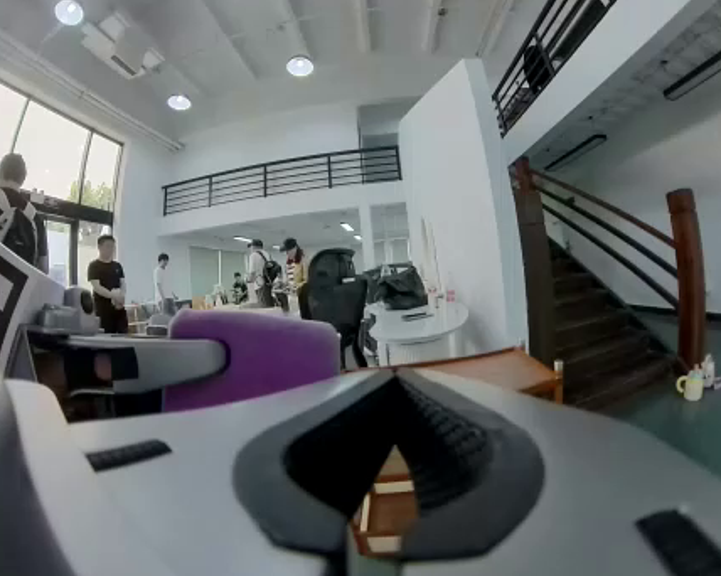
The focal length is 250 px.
Give the 3D distance separating the point at <341, 213> and the point at <573, 123>. A rough figure will do.

approx. 4.1 meters

distance from camera to the point at <573, 36>? A rough figure will do.

approx. 1.2 meters

Pick the farther one: the point at <573, 123> or the point at <341, 213>.

the point at <341, 213>

Give me the range from the camera to the point at <376, 206>. A rough figure will do.

approx. 4.7 meters

What's the camera depth reading for the point at <164, 214>? A rough figure will do.

approx. 5.0 meters

distance from camera to the point at <233, 95>? A rough figure will do.

approx. 4.7 meters

